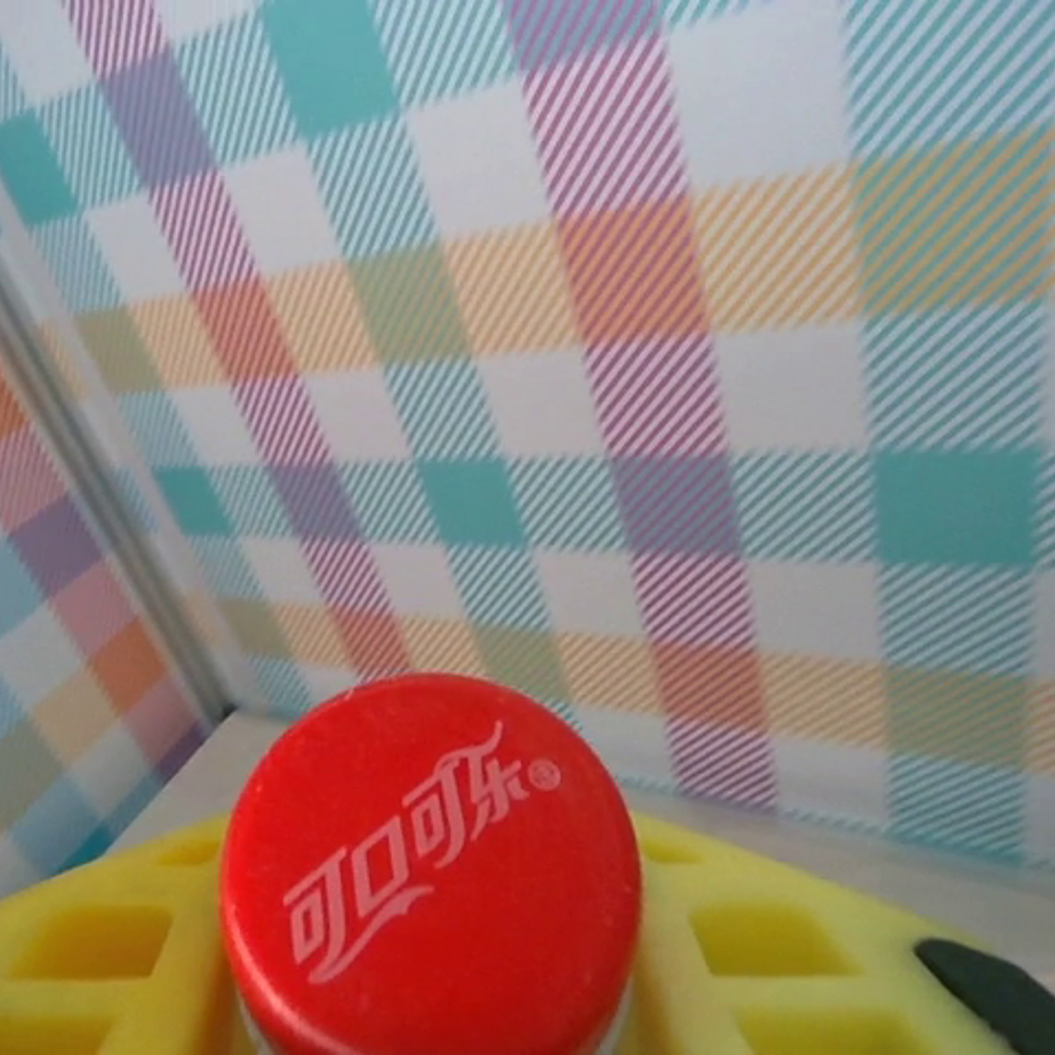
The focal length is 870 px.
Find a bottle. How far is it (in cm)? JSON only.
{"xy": [431, 880], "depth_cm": 6.8}
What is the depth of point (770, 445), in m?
0.568
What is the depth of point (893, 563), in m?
0.573
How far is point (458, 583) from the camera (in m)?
0.794
